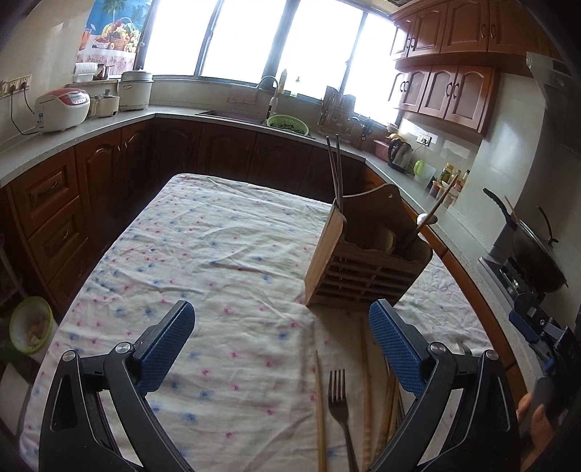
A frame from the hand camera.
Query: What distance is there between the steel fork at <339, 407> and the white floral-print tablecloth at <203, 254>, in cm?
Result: Approximately 28.5 centimeters.
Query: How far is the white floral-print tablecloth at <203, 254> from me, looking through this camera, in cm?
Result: Approximately 33.4 centimeters.
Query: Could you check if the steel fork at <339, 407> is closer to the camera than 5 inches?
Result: No.
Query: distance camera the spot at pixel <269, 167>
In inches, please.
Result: Approximately 54.4 inches.
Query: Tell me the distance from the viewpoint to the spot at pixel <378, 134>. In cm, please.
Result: Approximately 169.8 centimeters.
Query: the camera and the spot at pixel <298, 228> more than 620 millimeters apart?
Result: No.
